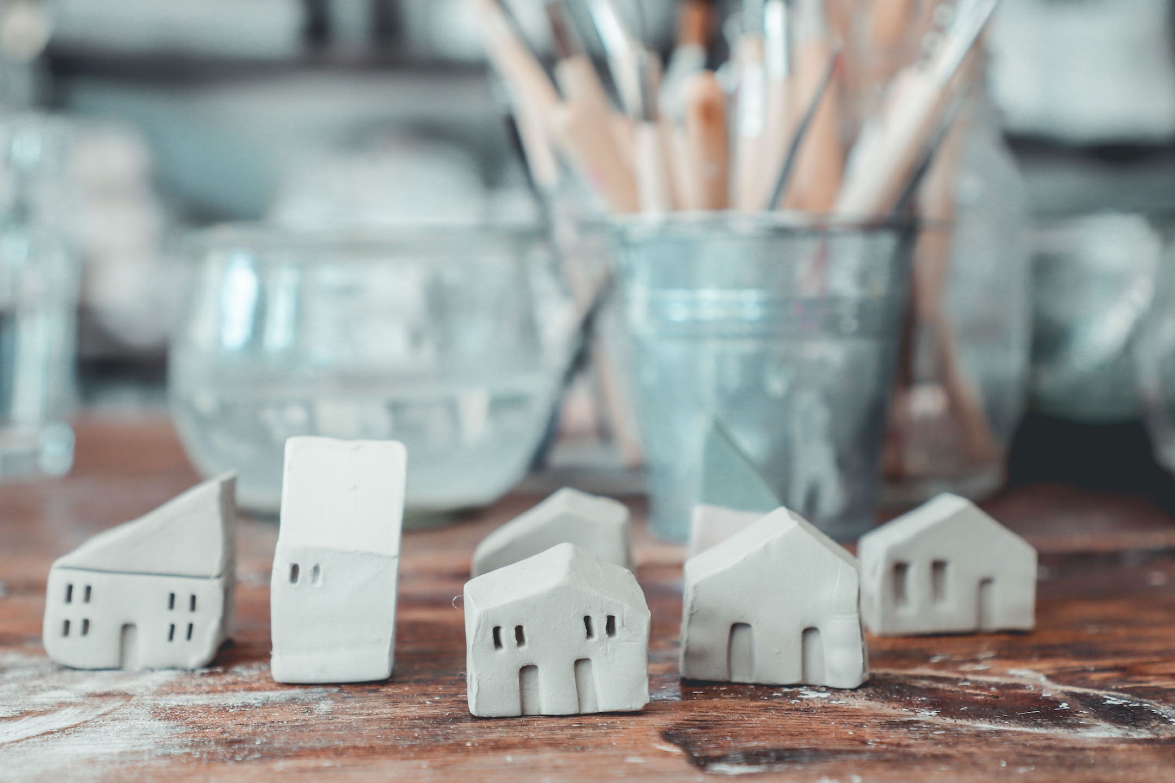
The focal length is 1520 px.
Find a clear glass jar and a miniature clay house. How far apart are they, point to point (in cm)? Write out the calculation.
Clear glass jar: at (966, 321), depth ≈ 57.8 cm
Miniature clay house: at (337, 561), depth ≈ 38.0 cm
Offset in the image plane ≈ 21.8 cm
Depth offset = 57.8 - 38.0 = 19.8 cm
Straight-line distance = sqrt(offset in the image plane^2 + depth offset^2) = sqrt(21.8^2 + 19.8^2) = 29.4 cm
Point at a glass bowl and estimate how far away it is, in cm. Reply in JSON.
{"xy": [373, 353], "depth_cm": 53.2}
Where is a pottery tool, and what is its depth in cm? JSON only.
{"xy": [803, 131], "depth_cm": 45.9}
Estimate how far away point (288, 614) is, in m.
0.383
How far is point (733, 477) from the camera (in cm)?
42.5
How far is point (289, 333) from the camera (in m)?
0.527
